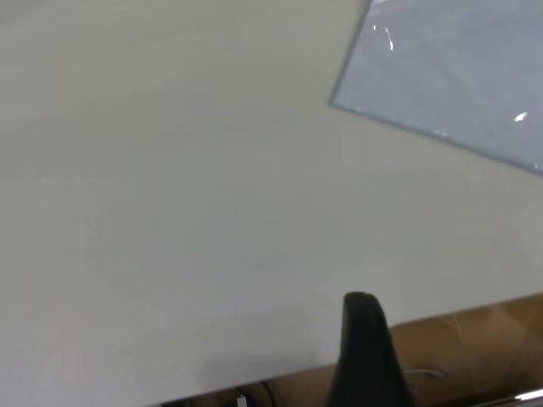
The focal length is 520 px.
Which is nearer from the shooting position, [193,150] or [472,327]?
[193,150]

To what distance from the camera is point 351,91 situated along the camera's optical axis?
60.5cm

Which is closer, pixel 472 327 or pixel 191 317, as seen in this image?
pixel 191 317

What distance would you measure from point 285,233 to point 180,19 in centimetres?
29.0

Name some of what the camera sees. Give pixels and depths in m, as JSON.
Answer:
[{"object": "floor", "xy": [477, 341], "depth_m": 1.333}]

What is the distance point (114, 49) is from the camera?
62.9 cm

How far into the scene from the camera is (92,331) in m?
0.550

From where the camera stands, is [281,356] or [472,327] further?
[472,327]

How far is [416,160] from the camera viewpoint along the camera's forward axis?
586 mm

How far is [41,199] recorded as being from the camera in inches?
23.11

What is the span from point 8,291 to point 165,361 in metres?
0.184

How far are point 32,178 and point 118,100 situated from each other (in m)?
0.129

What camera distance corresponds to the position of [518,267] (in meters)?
0.554

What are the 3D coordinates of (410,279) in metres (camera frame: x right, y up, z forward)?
(0.148, -0.080, 0.554)

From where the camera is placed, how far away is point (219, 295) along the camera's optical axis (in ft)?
1.823

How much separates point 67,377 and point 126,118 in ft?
0.942

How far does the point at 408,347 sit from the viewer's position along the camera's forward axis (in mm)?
1335

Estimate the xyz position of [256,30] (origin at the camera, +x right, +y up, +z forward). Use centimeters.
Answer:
(-1.7, 20.7, 63.0)
